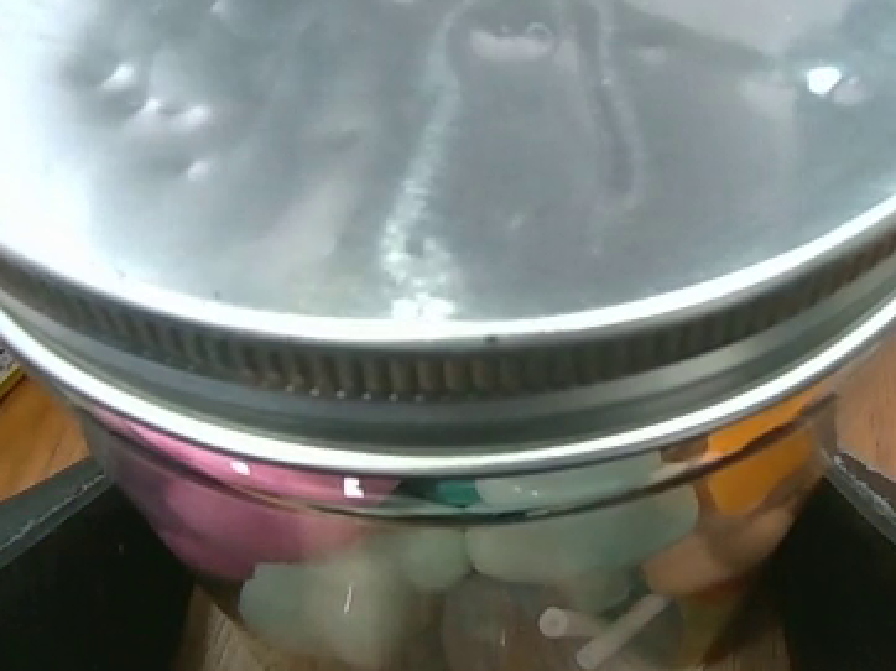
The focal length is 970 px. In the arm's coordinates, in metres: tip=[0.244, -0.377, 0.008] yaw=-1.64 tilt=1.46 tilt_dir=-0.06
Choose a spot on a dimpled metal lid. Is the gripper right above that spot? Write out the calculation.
Dimpled metal lid: pixel (313, 35)
Spot straight below the gripper: (487, 444)
Error right in the picture ≈ -0.004 m
Error up in the picture ≈ -0.021 m, ignoring height (the point only appears above the landing spot because of the viewpoint)
Picture right, in the arm's axes = (cos(yaw), sin(yaw)) = (cos(-1.64), sin(-1.64)) = (-0.069, -0.998)
Picture up, in the arm's axes = (-sin(yaw), cos(yaw)) = (0.998, -0.069)
Move = error right · picture right + error up · picture up = -0.004 · (-0.069, -0.998) + (-0.021) · (0.998, -0.069) = (-0.021, 0.005) m
New position = tip + move = (0.244, -0.377) + (-0.021, 0.005) = (0.223, -0.372) m
Distance to move = √((-0.021)² + 0.005²) = 0.022 m
Lined up (within 0.02 m)? 0.022 ≥ 0.02, so no
